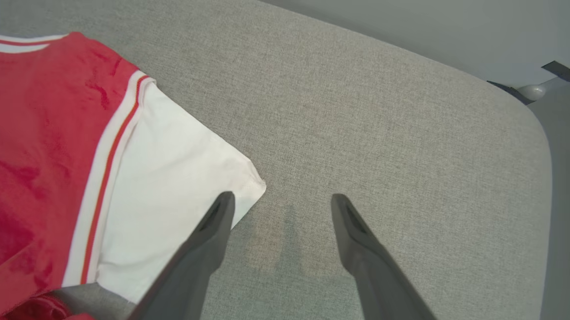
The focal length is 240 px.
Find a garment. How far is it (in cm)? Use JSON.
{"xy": [57, 99], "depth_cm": 18.0}
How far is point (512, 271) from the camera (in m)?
0.22
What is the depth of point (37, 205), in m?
0.17
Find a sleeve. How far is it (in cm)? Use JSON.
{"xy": [182, 165], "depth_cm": 18.6}
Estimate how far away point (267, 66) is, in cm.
21.5
